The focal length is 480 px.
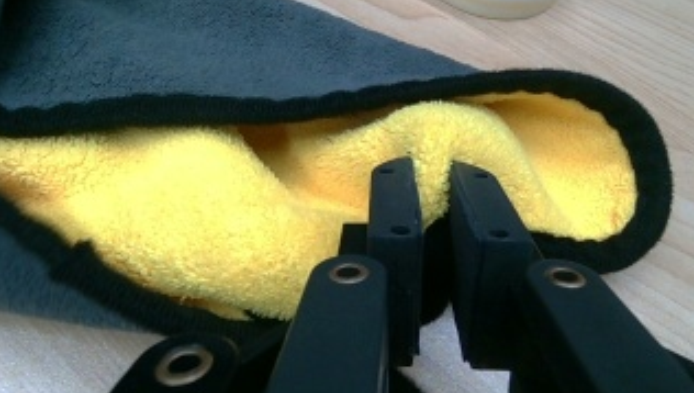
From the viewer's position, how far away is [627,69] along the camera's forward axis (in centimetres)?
18.5

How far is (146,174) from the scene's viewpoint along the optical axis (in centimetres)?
12.0

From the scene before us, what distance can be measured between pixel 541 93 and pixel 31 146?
11.7 centimetres

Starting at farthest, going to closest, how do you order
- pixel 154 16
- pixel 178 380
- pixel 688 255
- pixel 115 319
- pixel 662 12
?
pixel 662 12 → pixel 154 16 → pixel 688 255 → pixel 115 319 → pixel 178 380

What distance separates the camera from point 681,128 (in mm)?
169

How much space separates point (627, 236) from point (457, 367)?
0.055 meters

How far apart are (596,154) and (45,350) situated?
5.85 inches

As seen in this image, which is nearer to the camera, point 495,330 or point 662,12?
point 495,330

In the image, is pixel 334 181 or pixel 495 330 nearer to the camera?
pixel 495 330

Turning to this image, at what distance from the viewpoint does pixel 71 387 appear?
0.120 m

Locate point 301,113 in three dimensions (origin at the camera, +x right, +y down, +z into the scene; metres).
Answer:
(-0.011, -0.020, 0.117)

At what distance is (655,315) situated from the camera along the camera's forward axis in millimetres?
130

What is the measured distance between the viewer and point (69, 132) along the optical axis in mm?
110

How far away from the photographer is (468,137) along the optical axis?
0.351 feet

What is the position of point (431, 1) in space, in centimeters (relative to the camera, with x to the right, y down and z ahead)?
(3.7, -8.5, 20.2)

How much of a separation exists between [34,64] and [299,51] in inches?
2.91

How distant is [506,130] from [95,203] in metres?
0.100

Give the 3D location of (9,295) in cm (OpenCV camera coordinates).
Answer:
(-6.6, 1.9, 10.1)

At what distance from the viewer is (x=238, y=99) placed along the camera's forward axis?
118mm

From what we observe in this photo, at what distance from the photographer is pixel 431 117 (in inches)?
4.28

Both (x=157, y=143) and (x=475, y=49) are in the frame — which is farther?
(x=475, y=49)

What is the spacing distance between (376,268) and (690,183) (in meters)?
0.144

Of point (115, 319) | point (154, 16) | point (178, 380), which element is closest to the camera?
point (178, 380)
